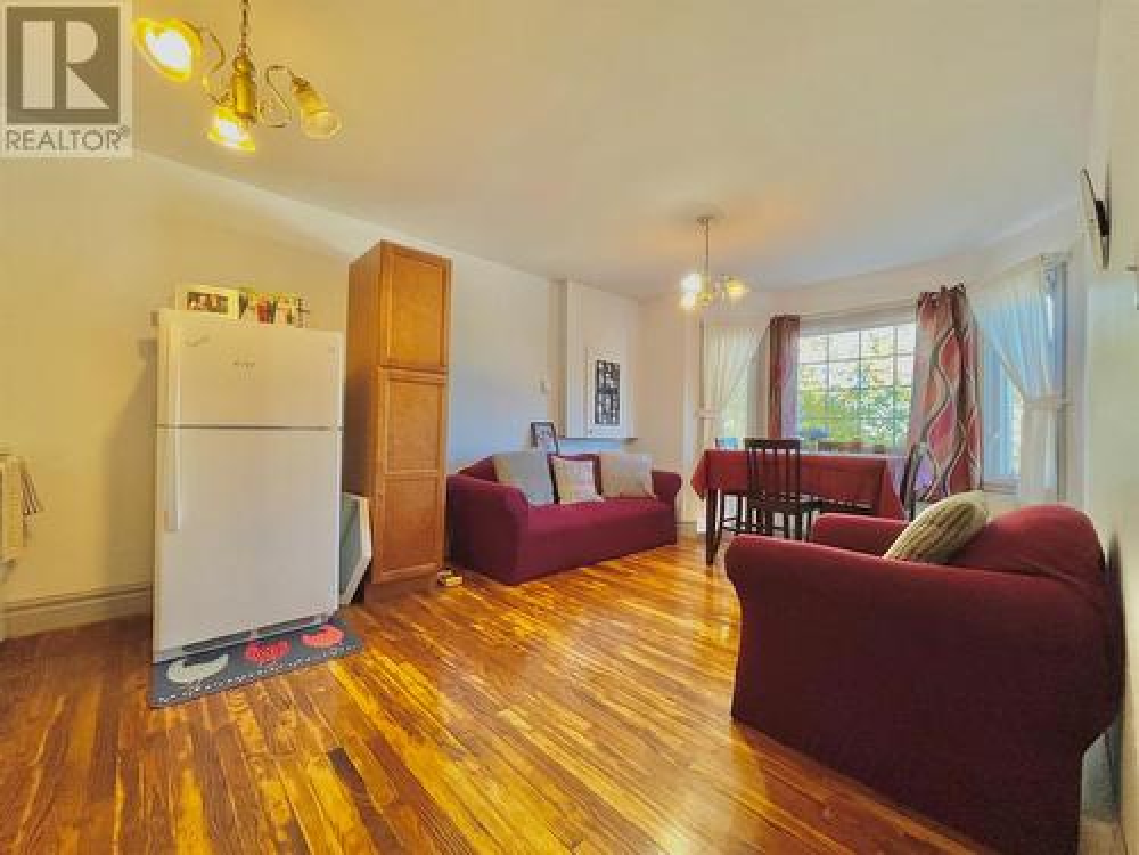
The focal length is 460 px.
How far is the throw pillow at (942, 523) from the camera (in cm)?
134.9
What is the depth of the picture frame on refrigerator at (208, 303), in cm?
227.7
